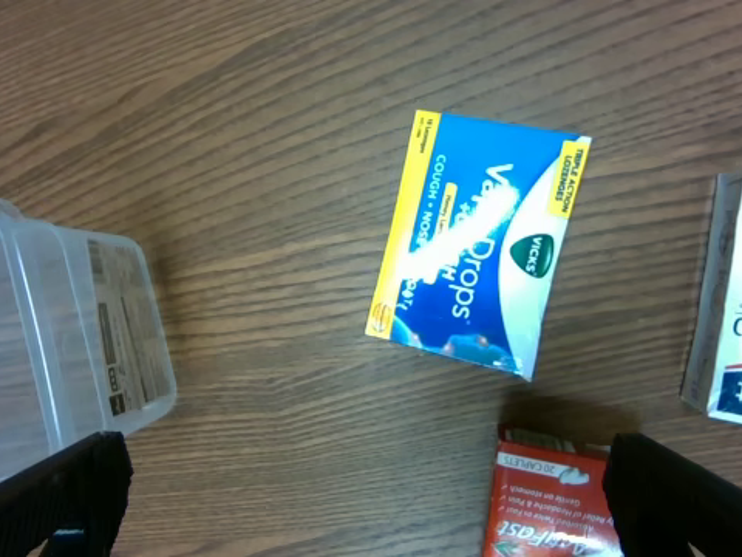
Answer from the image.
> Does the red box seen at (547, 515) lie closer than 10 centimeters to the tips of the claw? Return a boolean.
false
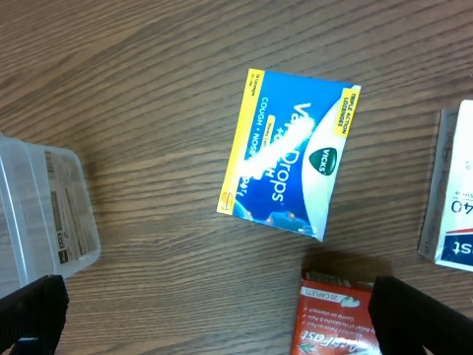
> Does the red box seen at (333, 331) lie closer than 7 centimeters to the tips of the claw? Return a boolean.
false
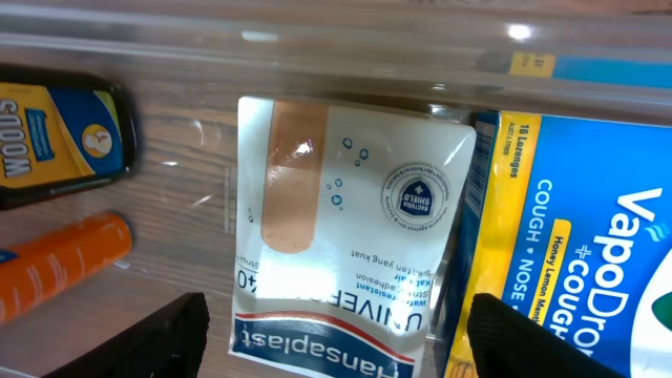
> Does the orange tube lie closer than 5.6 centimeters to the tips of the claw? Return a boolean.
false
